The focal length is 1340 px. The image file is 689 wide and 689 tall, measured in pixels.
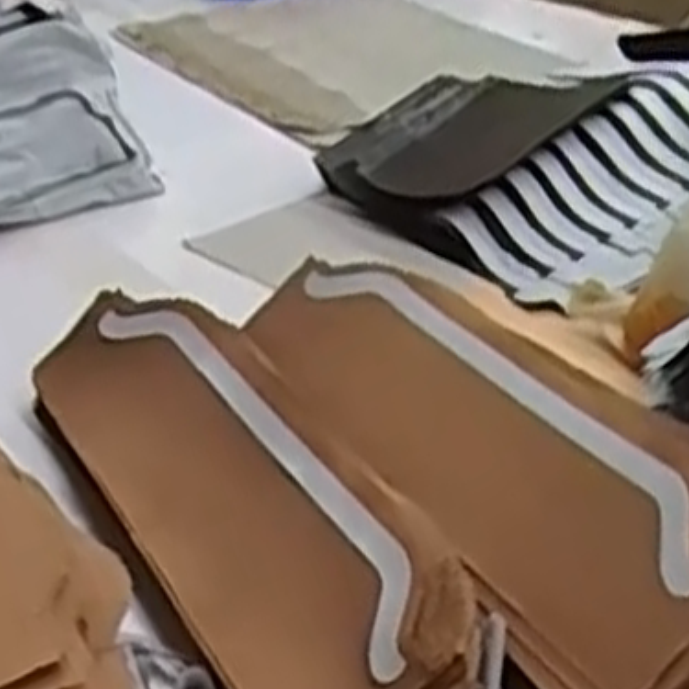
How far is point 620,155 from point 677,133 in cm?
5.8

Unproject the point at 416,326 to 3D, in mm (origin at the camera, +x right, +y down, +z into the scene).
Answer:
(43, -11, 812)

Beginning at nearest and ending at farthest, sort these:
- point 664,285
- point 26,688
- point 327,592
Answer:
point 26,688 < point 327,592 < point 664,285

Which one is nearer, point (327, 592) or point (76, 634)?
point (76, 634)

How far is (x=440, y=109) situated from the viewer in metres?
1.253

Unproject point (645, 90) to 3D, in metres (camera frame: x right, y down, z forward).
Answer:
(0.258, -0.217, 1.156)

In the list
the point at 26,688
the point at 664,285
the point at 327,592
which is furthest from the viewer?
the point at 664,285

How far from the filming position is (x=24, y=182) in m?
1.108

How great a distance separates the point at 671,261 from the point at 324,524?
1.075 feet

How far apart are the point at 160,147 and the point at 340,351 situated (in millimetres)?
512

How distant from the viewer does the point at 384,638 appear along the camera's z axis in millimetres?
569

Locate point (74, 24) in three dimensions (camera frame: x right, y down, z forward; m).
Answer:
(-0.252, -0.298, 1.256)

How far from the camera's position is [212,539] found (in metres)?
0.670

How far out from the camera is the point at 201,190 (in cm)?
123.0

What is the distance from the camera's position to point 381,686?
55.9 centimetres

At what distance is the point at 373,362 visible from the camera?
830 millimetres

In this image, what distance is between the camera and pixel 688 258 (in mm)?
837

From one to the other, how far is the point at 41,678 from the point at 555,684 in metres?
0.231

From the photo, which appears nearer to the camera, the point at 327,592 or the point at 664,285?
the point at 327,592

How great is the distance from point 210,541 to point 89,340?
222 millimetres

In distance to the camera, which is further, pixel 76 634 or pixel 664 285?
pixel 664 285

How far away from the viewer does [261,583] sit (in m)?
0.630

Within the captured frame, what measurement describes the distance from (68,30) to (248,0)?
20.52 inches
